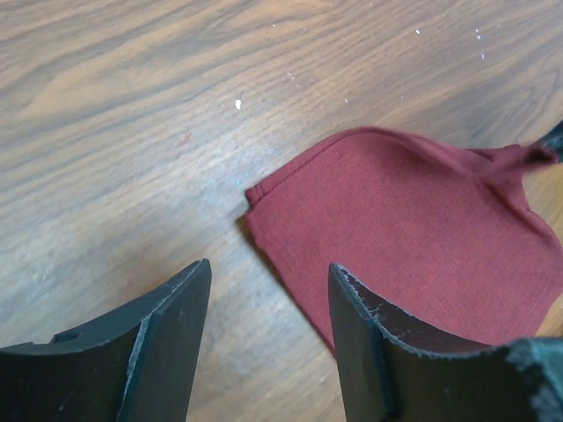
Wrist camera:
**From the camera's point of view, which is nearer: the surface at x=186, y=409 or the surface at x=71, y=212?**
surface at x=186, y=409

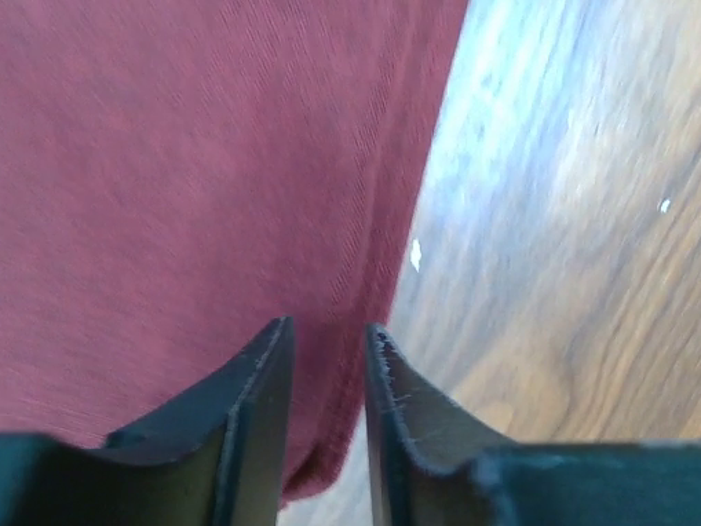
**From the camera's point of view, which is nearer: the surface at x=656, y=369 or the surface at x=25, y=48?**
surface at x=25, y=48

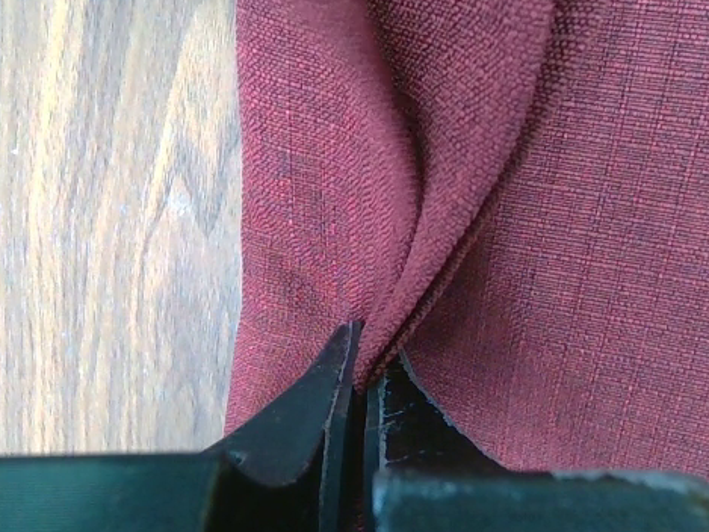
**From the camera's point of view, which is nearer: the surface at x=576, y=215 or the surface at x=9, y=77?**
surface at x=576, y=215

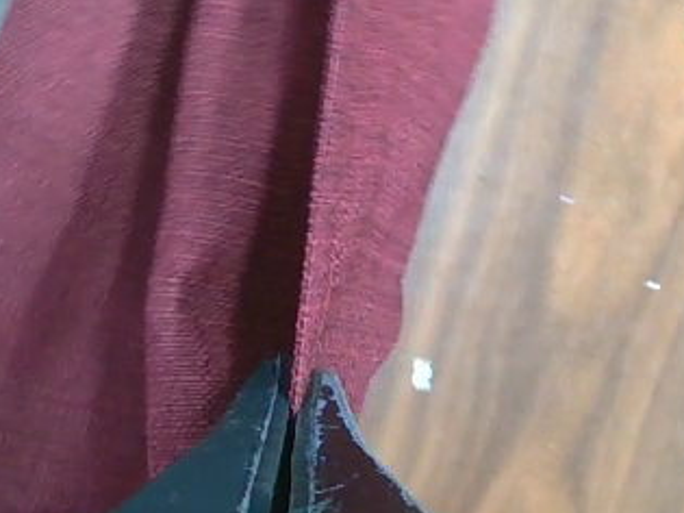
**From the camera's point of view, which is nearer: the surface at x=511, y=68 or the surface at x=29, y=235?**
surface at x=29, y=235

